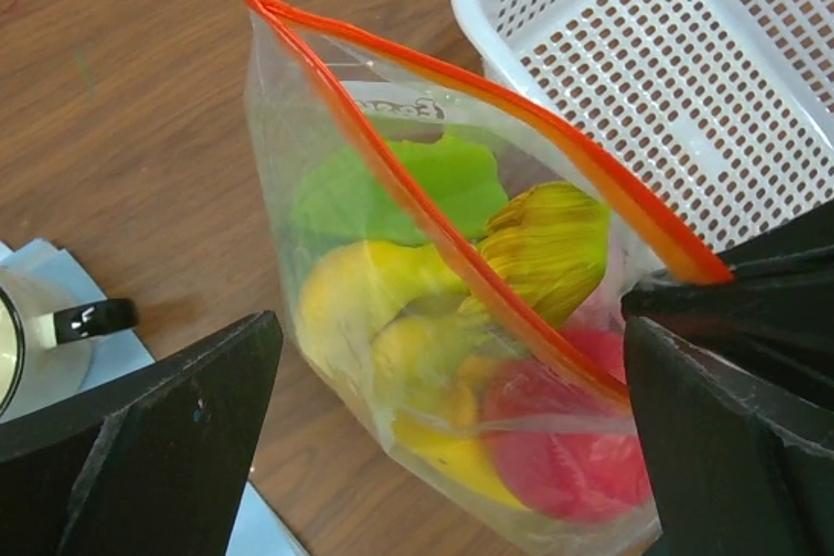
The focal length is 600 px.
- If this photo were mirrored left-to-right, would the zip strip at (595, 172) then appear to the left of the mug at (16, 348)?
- Yes.
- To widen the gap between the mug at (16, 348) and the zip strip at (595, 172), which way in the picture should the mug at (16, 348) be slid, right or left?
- Left.
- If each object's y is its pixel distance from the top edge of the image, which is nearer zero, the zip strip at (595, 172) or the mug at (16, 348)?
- The zip strip.
